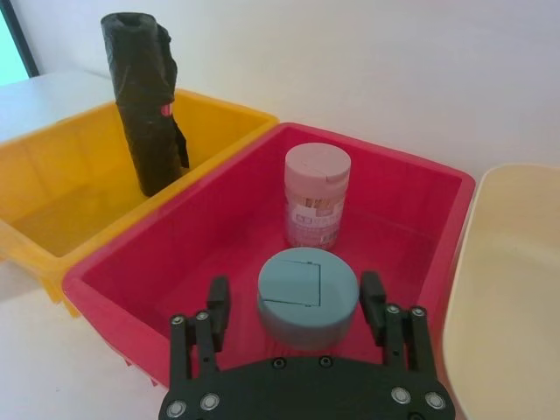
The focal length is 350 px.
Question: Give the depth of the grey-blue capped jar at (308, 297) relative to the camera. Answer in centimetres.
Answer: ~16.1 centimetres.

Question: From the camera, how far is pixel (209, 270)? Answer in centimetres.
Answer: ~27.4 centimetres.

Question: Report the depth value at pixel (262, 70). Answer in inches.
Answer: ~16.8 inches.

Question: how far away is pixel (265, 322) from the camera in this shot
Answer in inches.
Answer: ~6.4 inches.

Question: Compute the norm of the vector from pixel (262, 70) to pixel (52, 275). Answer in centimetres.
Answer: ~33.4 centimetres.

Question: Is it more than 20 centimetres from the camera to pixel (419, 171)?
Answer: Yep.

